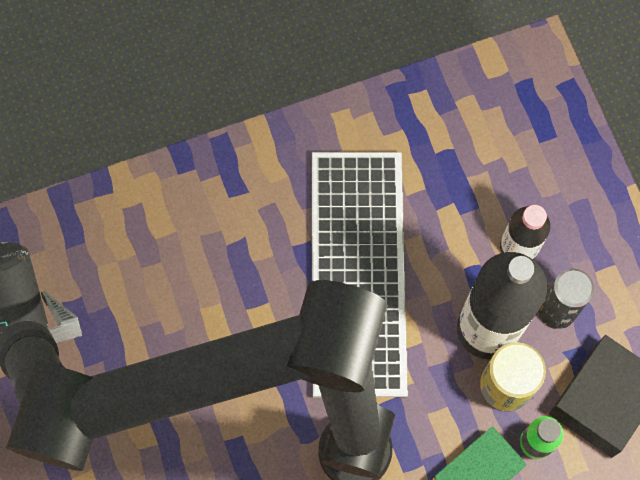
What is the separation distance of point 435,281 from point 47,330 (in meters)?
0.678

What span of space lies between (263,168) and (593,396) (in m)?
0.570

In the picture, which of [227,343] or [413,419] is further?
[413,419]

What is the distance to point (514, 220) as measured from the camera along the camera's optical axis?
188.2 cm

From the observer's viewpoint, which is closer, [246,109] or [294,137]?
[294,137]

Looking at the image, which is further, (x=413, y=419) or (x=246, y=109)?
(x=246, y=109)

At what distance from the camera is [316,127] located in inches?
80.04

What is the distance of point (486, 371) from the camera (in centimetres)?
185.7

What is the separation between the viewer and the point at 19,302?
1.556m

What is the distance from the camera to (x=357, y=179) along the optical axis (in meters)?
1.995

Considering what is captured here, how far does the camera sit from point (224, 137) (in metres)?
2.027

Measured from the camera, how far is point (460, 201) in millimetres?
2002

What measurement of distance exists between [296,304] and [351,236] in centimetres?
12.4

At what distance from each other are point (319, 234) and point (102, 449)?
425mm

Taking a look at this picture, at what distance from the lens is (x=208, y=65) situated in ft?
9.599

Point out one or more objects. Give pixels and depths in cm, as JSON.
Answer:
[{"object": "keyboard", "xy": [364, 245], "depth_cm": 196.3}]

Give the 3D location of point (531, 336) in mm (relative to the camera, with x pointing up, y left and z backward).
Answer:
(-136, -297, -1945)

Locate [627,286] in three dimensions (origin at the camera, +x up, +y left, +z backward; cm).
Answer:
(-6.6, -43.8, -196.8)
